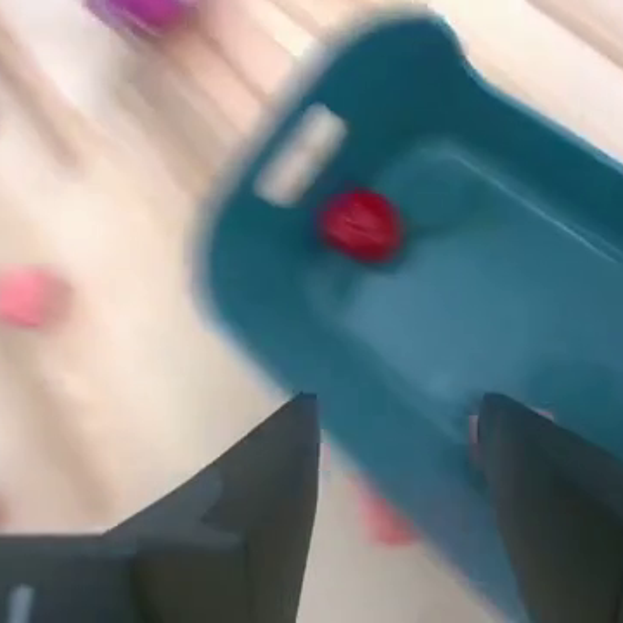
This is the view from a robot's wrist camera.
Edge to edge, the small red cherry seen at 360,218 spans 2.8 cm.
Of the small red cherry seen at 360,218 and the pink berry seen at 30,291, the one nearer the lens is the small red cherry.
